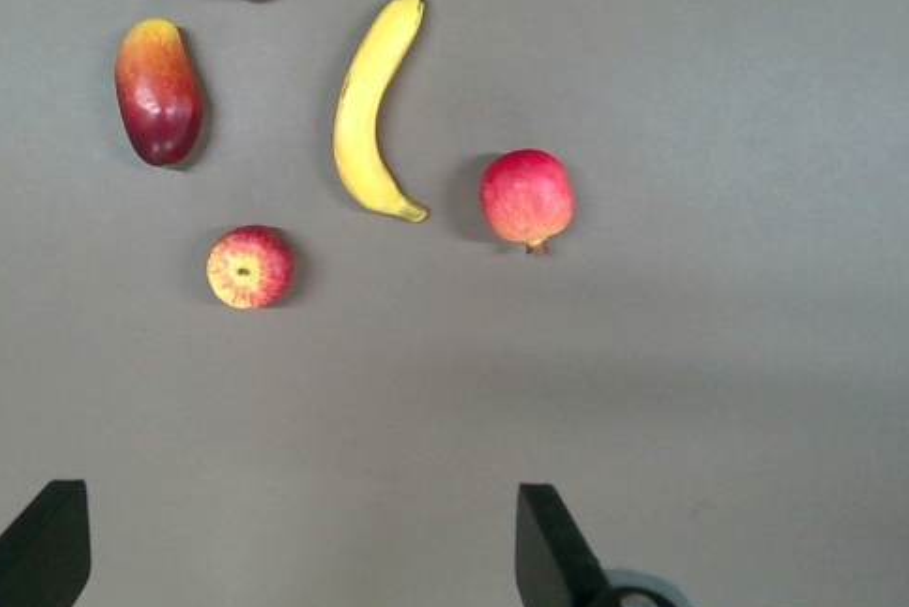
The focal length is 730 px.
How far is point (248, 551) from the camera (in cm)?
68.7
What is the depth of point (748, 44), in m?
0.624
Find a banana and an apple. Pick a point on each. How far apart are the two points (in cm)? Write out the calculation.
Banana: at (365, 173), depth ≈ 61.3 cm
Apple: at (252, 262), depth ≈ 59.0 cm
Gap in the image plane ≈ 11.8 cm
Depth gap = 61.3 - 59.0 = 2.3 cm
Straight-line distance = sqrt(gap in the image plane^2 + depth gap^2) = sqrt(11.8^2 + 2.3^2) = 12.0 cm
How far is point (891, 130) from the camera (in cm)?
62.8
